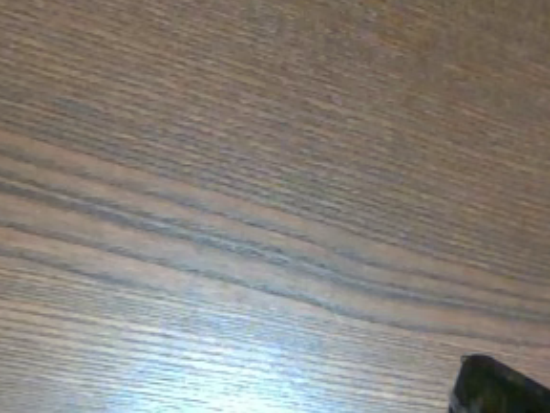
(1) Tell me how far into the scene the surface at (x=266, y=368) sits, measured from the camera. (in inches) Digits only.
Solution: 9.0
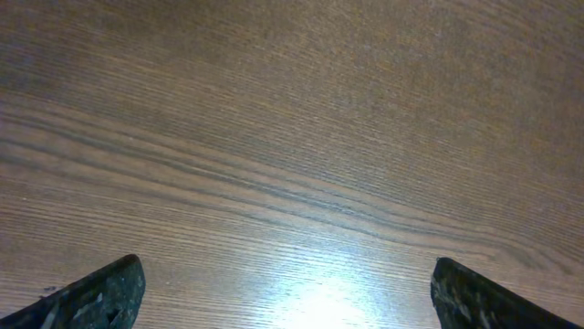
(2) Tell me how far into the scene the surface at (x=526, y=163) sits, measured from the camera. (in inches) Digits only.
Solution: 9.8
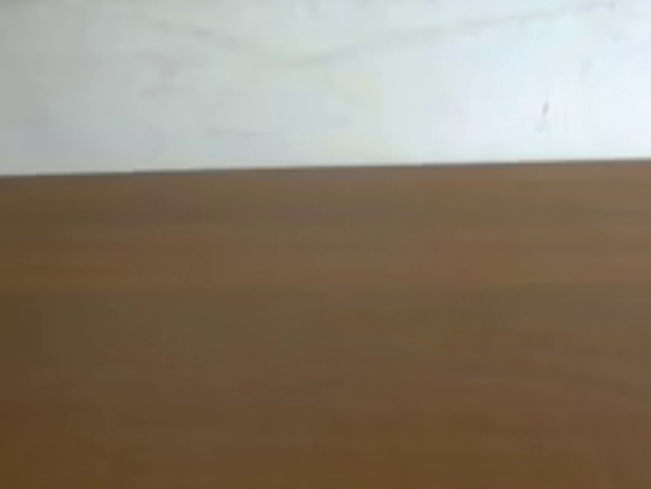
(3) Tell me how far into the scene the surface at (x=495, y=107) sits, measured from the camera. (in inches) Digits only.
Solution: 24.8
